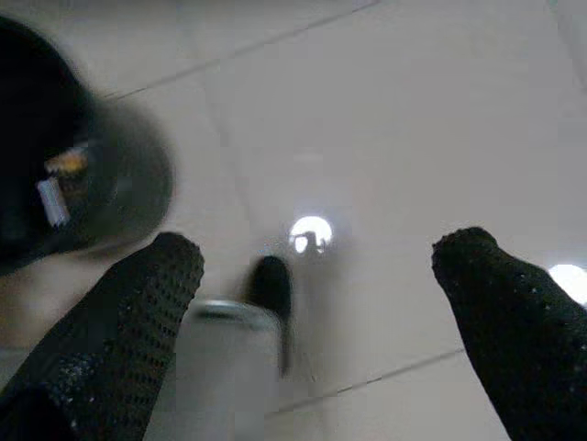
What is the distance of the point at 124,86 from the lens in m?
0.59

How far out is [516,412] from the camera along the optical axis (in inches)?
2.72

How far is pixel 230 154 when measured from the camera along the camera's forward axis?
586 mm

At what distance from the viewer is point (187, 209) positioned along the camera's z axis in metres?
0.58

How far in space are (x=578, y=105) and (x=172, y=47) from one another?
65.4 cm

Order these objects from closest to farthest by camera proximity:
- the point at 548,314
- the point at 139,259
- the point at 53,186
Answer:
the point at 548,314, the point at 139,259, the point at 53,186

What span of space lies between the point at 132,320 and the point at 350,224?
525 mm

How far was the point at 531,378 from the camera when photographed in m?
0.07

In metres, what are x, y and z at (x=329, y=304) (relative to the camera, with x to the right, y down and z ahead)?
(0.056, 0.137, 0.575)

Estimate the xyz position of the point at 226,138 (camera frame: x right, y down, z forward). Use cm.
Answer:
(-10.8, -12.5, 58.7)

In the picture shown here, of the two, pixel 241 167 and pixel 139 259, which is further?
pixel 241 167

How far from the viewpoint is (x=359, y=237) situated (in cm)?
57.6

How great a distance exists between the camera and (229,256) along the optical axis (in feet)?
1.90

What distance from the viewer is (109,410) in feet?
0.21

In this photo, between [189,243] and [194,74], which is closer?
[189,243]

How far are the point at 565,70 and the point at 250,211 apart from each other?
0.55m

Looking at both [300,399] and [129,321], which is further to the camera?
[300,399]

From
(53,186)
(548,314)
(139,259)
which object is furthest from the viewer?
(53,186)

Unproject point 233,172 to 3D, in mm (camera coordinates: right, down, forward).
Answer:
(-96, -70, 585)

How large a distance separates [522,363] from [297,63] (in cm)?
59.0

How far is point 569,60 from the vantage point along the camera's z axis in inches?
23.01

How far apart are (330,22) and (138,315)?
624mm

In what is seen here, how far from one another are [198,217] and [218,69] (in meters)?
0.24
